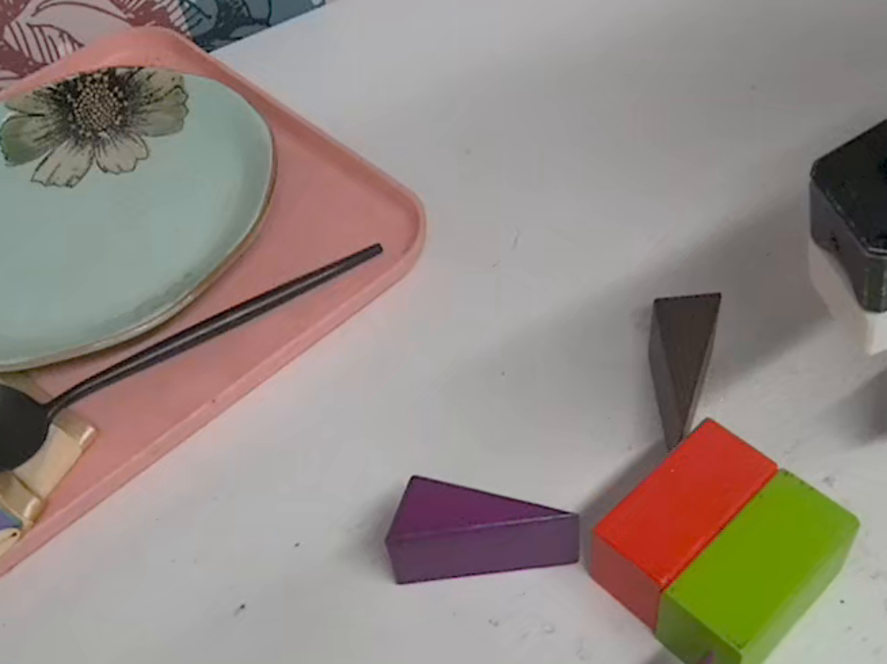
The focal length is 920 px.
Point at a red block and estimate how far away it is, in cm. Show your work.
Location: (710, 479)
Endpoints: (612, 594), (736, 437)
Size in the image = sqrt((736 - 612)**2 + (594 - 437)**2) = 200 px
Physical size ~ 6.5 cm
Distance = focal length * physical size / size in the image = 920 * 6.5 / 200 = 29.9 cm
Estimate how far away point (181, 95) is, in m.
0.47
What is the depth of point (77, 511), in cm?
34.8
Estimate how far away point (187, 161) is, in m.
0.45
